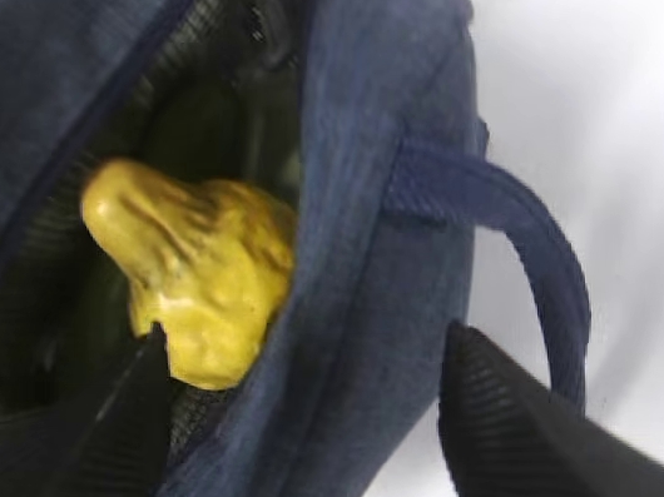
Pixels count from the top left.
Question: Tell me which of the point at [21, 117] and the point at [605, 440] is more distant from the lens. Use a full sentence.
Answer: From the camera's viewpoint, the farther of the point at [21, 117] and the point at [605, 440] is the point at [21, 117].

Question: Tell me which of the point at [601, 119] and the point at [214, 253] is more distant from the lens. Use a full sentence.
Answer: From the camera's viewpoint, the farther of the point at [601, 119] and the point at [214, 253] is the point at [601, 119].

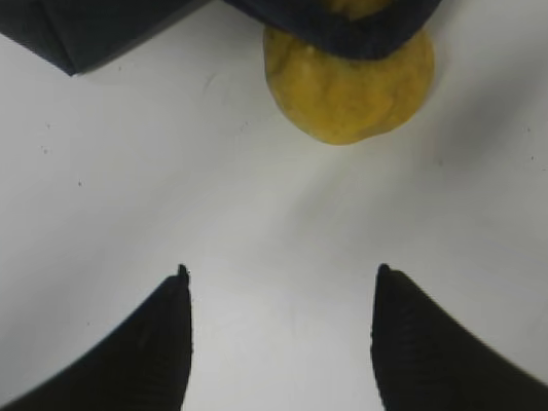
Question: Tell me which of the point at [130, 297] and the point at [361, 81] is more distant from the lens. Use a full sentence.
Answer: From the camera's viewpoint, the farther of the point at [130, 297] and the point at [361, 81] is the point at [130, 297].

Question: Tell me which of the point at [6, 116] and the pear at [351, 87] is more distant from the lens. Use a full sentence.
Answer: From the camera's viewpoint, the farther of the point at [6, 116] and the pear at [351, 87] is the point at [6, 116].

